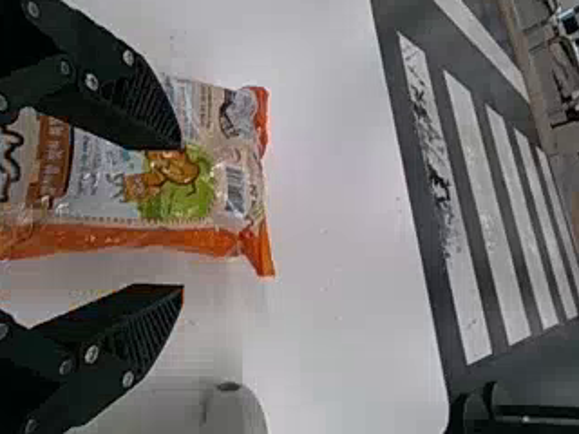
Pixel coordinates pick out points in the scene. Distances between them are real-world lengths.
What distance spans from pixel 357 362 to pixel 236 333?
0.529 ft

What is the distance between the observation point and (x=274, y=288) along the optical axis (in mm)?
373

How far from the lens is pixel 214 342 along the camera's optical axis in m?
0.32

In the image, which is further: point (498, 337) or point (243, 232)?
point (498, 337)

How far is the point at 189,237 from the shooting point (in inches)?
11.37

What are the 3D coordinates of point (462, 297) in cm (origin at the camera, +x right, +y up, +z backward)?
(106.5, -49.7, -235.5)

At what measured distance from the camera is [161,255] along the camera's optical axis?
0.31 meters

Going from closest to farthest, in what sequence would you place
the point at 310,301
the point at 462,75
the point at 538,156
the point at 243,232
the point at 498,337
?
the point at 243,232 → the point at 310,301 → the point at 498,337 → the point at 462,75 → the point at 538,156

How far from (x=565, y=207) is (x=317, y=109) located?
6385 mm

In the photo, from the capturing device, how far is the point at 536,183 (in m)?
4.57

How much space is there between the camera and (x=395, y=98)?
243.0 cm

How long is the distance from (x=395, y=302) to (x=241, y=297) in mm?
240

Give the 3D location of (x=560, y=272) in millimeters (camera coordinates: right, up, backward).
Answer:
(3063, -627, -4240)

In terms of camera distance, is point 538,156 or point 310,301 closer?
point 310,301

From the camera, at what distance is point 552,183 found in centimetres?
527.3

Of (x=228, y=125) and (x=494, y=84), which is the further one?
(x=494, y=84)

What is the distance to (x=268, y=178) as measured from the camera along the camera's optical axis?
40.7 centimetres

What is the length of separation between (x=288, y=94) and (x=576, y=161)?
7.50 m

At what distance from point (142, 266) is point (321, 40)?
41.4 cm

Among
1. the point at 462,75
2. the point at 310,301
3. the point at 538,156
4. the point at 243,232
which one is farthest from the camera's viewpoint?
the point at 538,156

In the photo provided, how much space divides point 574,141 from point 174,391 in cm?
693.3

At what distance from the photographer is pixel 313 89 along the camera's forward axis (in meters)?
0.51

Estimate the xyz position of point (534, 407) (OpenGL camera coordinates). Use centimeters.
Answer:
(138.8, -108.4, -212.9)
